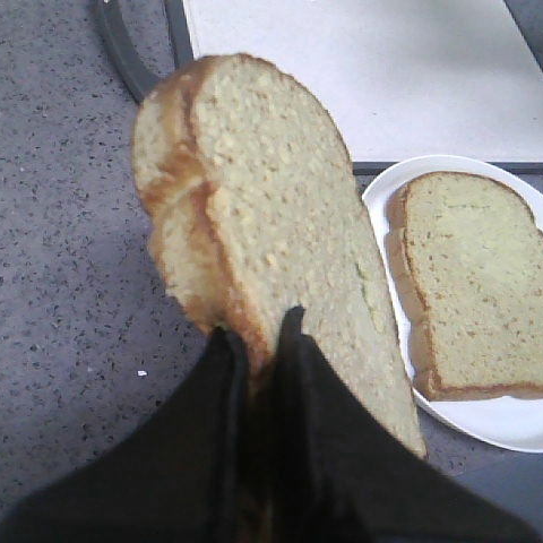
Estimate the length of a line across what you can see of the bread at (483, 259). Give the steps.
Real span ≈ 14.0 cm
Edges: (466, 174), (512, 395)
Span in pixels = √((512 − 466)² + (395 − 174)²) = 226 px
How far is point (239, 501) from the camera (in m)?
0.11
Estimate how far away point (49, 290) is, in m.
0.27
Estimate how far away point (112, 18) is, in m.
0.34
